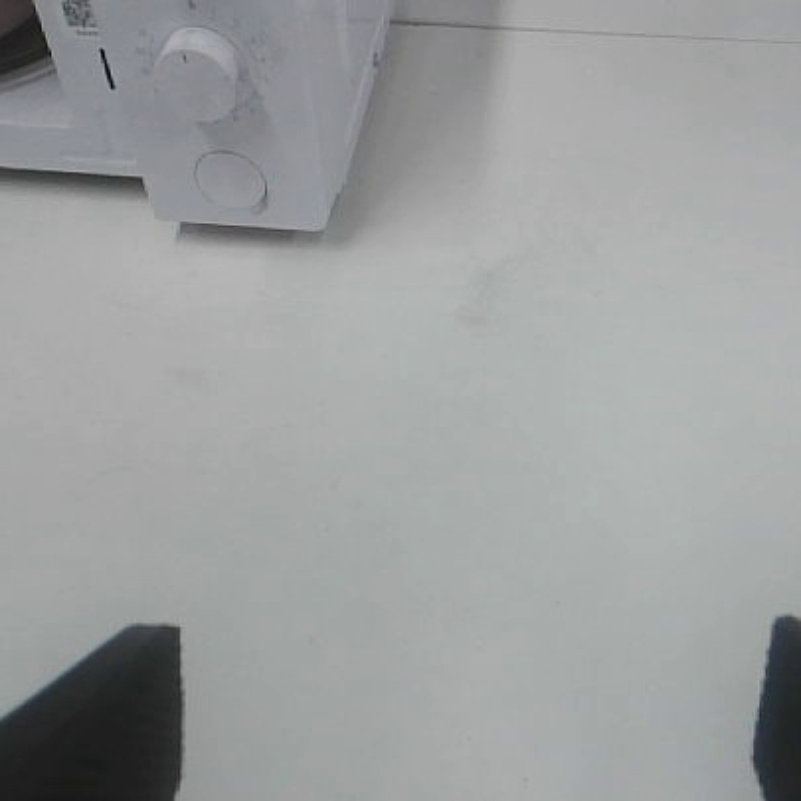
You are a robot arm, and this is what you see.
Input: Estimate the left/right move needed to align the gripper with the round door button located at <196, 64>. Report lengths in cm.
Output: 10.8 left
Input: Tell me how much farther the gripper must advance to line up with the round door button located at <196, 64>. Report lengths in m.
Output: 0.350
